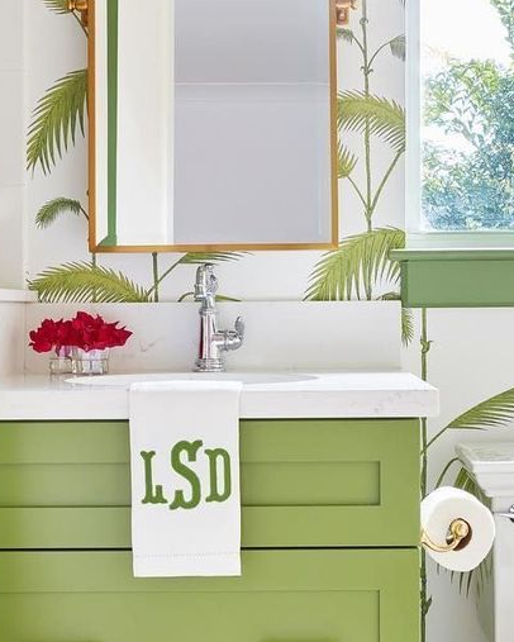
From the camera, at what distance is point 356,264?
218 centimetres

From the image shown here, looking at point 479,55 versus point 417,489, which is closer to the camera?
point 417,489

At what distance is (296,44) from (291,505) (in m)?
0.93

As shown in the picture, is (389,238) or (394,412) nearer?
(394,412)

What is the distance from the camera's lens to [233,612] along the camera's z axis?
1.70 metres

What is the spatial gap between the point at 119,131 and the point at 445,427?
87 centimetres

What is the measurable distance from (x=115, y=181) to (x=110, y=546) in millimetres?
774

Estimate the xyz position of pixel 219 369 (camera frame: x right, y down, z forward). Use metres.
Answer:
(-0.07, 0.09, 2.11)

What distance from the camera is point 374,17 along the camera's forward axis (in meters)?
2.14

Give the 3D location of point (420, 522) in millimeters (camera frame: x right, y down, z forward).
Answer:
(260, 317, 1759)

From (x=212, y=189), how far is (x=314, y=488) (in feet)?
2.35

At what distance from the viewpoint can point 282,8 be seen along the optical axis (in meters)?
2.14

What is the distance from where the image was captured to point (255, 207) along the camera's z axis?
2.15 metres

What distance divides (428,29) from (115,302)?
847mm

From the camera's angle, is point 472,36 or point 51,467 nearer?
point 51,467

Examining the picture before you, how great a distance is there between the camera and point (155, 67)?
2.16 m

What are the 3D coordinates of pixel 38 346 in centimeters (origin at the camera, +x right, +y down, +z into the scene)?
(-40, 4, 203)

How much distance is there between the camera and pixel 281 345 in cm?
218

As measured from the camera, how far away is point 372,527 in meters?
1.69

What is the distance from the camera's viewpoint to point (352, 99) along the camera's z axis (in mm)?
2155

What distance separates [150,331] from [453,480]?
664 mm
